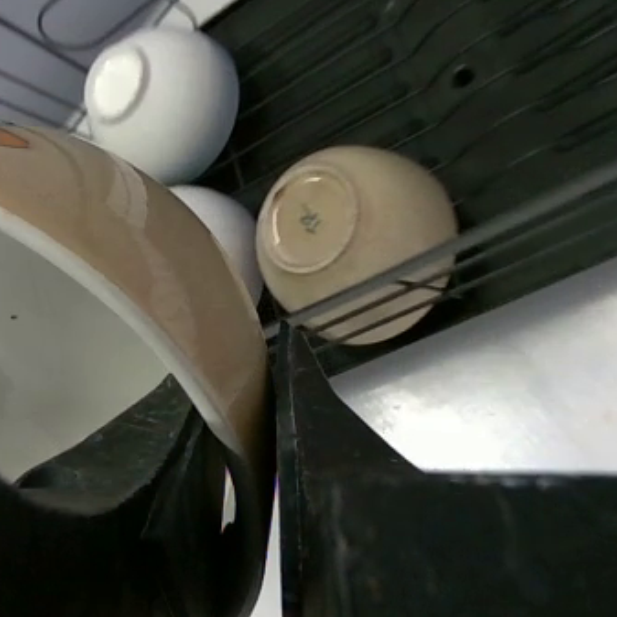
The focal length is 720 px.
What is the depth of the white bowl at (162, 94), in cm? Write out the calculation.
Physical size ≈ 10.4 cm
Edges: (97, 57), (227, 135)
Apparent size = √((227 − 97)² + (135 − 57)²) = 152 px
Depth = focal length × physical size ÷ apparent size = 720 × 10.4 ÷ 152 = 49.3 cm
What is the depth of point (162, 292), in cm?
10.0
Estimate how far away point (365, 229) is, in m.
0.366
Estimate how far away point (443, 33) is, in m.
0.472
